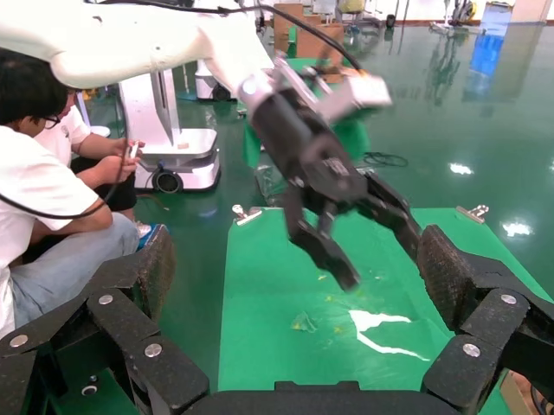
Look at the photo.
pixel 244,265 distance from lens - 75.8 centimeters
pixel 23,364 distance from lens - 7.7 centimeters
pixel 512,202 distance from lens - 195.7 centimeters
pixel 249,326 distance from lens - 62.9 centimeters
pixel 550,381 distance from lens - 9.4 centimeters
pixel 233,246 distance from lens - 80.7 centimeters
